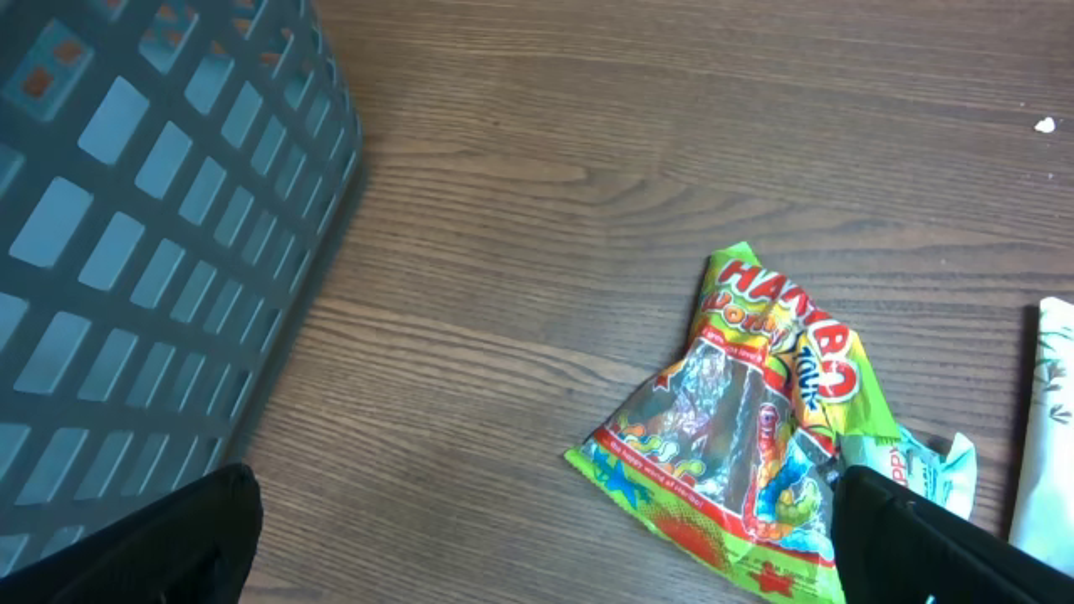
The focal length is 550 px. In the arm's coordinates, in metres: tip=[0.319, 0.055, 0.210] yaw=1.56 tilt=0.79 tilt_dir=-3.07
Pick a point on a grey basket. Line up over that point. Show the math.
Grey basket: at (180, 131)
Where the gripper would land: (568, 495)
Gap right in the picture ~ -0.135 m
Gap up in the picture ~ 0.124 m
Picture right, in the arm's axes = (cos(yaw), sin(yaw)) = (cos(1.56), sin(1.56)) = (0.011, 1.000)
Picture up, in the arm's axes = (-sin(yaw), cos(yaw)) = (-1.000, 0.011)
Move = gap right * picture right + gap up * picture up = -0.135 * (0.011, 1.000) + 0.124 * (-1.000, 0.011) = (-0.125, -0.134) m
Target = tip + move = (0.319, 0.055) + (-0.125, -0.134) = (0.194, -0.079) m
Length of the move = sqrt((-0.125)**2 + (-0.134)**2) = 0.183 m
Lined up to begin with (within 0.02 m)? 0.183 >= 0.02, so no
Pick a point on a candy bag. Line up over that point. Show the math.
Candy bag: at (710, 455)
Where the gripper would land: (568, 495)
Gap right in the picture ~ 0.071 m
Gap up in the picture ~ 0.019 m
Picture right, in the arm's axes = (cos(yaw), sin(yaw)) = (cos(1.56), sin(1.56)) = (0.011, 1.000)
Picture up, in the arm's axes = (-sin(yaw), cos(yaw)) = (-1.000, 0.011)
Move = gap right * picture right + gap up * picture up = 0.071 * (0.011, 1.000) + 0.019 * (-1.000, 0.011) = (-0.018, 0.071) m
Target = tip + move = (0.319, 0.055) + (-0.018, 0.071) = (0.301, 0.126) m
Length of the move = sqrt((-0.018)**2 + 0.071**2) = 0.073 m
Lined up to begin with (within 0.02 m)? 0.073 >= 0.02, so no
